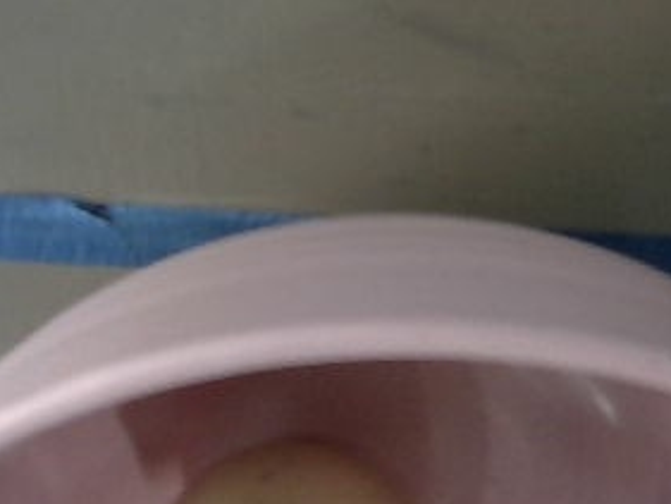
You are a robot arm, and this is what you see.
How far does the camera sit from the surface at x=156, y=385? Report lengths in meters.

0.089 m or so.

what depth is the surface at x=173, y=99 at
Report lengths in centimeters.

Looks like 13.4 cm.

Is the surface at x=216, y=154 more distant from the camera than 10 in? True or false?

false

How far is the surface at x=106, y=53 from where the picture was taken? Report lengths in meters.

Estimated at 0.131 m.

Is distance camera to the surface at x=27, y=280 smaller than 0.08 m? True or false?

false

